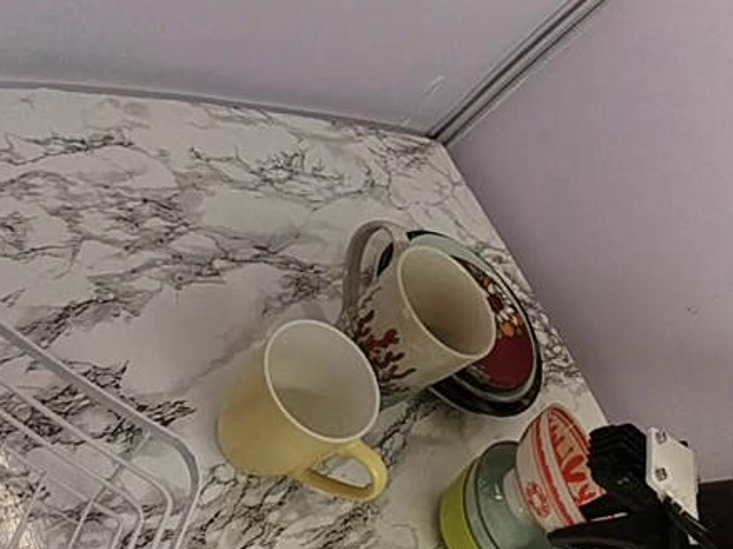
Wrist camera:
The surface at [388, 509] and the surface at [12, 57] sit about 51.2 centimeters from each other.
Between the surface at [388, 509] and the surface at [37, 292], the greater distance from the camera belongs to the surface at [388, 509].
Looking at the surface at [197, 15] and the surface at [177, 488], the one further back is the surface at [197, 15].
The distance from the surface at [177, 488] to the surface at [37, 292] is 16.5 centimeters.
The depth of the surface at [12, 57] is 42.1 centimeters.
